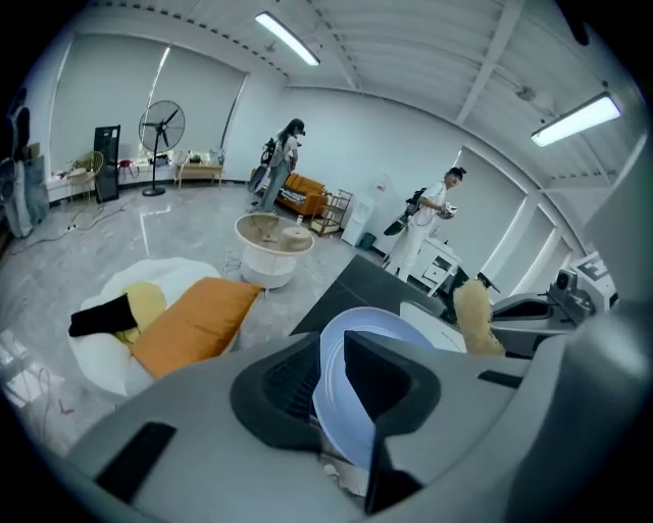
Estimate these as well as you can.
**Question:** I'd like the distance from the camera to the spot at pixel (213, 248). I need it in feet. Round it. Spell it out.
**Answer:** Four feet

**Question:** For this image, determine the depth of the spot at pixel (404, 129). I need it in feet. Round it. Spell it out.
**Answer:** Seven feet

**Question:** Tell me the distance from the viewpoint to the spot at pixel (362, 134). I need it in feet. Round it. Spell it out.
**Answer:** Eight feet

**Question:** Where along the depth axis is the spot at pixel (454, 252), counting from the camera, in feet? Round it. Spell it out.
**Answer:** Eight feet

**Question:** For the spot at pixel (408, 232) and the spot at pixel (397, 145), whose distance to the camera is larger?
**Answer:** The spot at pixel (397, 145)

